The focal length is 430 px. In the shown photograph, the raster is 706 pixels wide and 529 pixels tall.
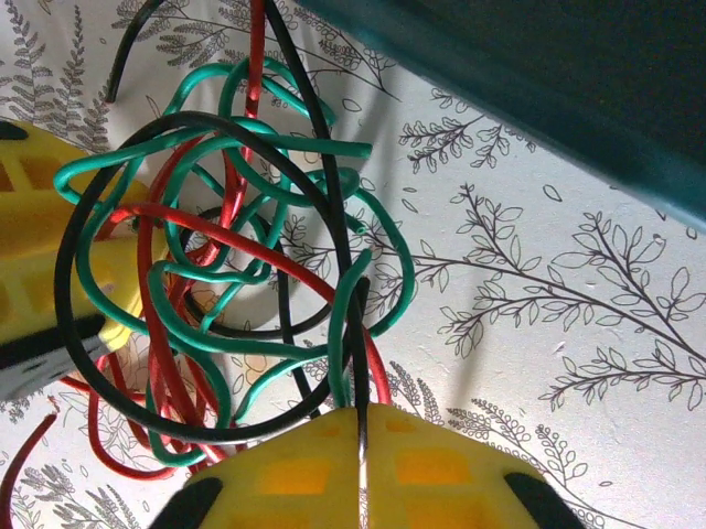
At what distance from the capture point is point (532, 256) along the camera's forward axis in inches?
4.45

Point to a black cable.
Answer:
(355, 332)

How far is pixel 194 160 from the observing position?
4.22 inches

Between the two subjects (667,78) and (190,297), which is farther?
(190,297)

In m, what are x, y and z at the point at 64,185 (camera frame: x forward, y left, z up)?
(0.108, 0.074, 0.020)

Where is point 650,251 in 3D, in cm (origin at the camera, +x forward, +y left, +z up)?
(10.4, -7.2, 0.3)

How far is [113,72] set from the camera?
153 millimetres

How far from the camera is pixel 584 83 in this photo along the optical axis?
0.336ft

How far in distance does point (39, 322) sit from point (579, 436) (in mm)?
138

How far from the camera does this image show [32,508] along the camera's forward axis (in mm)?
196

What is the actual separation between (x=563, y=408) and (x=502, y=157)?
69 millimetres

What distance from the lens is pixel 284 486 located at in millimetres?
72

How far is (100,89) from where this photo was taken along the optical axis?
0.158m

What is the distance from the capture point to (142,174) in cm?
15.0

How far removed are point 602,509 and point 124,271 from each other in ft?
0.472

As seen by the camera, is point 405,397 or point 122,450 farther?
point 122,450
